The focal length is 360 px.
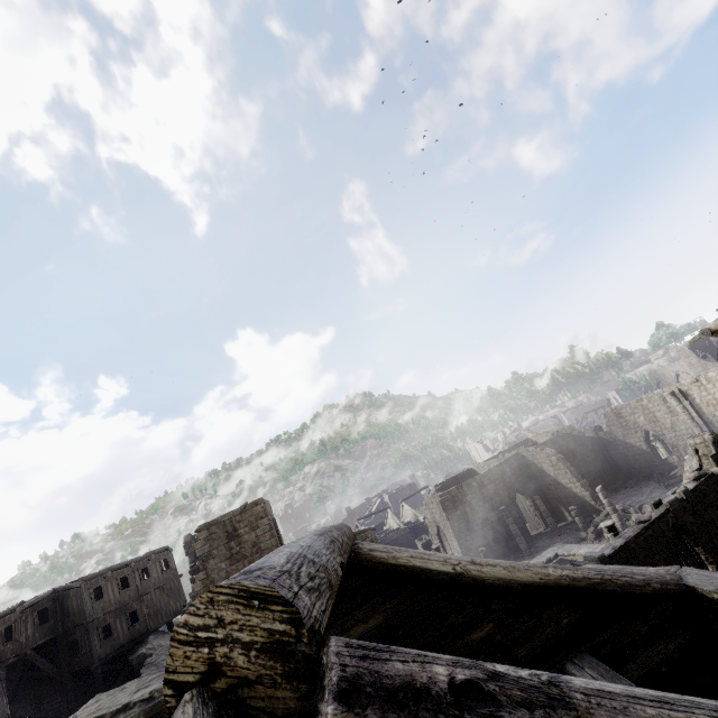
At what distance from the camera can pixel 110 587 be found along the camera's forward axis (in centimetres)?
2831

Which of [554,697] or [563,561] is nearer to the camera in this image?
[554,697]

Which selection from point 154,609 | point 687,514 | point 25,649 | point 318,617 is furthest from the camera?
point 154,609

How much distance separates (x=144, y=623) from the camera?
95.7 feet

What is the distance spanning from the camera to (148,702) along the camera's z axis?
1744 centimetres

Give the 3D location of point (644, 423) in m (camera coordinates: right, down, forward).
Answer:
(26.59, 6.01, 33.44)

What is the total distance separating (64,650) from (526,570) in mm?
35339

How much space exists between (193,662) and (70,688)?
37343 millimetres

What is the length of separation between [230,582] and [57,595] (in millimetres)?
37743

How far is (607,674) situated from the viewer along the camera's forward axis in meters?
4.24

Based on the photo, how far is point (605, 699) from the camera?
988mm

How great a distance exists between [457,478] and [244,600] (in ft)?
152

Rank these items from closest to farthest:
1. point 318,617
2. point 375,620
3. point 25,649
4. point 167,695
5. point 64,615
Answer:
point 167,695, point 318,617, point 375,620, point 25,649, point 64,615

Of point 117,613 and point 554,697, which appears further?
point 117,613

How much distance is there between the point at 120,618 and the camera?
27750mm

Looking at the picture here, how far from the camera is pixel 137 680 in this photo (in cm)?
1980

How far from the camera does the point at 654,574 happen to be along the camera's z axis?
5.33 metres

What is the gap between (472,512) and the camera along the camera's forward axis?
107 feet

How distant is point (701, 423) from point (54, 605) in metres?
51.7

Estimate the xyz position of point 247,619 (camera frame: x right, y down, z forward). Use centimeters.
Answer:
(-34, 79, 109)

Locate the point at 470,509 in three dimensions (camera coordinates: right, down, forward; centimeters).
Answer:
(1013, 1370, 3259)

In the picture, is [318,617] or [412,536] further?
[412,536]

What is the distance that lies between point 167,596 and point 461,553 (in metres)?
26.4
